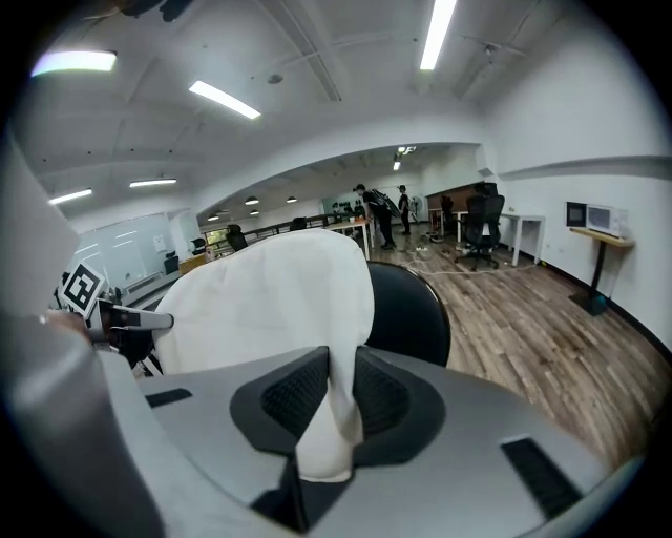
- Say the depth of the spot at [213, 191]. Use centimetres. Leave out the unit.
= 263.9
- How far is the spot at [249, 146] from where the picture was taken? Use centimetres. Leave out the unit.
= 217.4
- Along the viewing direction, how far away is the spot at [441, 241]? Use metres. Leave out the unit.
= 2.673
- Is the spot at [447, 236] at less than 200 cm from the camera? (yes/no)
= no
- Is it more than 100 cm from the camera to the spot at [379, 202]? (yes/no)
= yes
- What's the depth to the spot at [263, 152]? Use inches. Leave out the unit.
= 86.8
